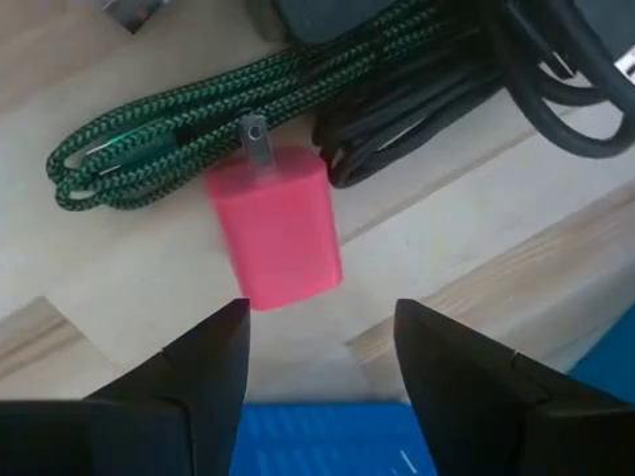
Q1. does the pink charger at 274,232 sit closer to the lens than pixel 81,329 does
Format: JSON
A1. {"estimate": true}

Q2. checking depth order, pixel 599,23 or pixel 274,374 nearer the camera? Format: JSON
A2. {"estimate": "pixel 599,23"}

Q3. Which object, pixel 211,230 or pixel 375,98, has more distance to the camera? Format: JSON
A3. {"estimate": "pixel 211,230"}

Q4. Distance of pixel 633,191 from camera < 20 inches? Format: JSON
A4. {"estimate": true}

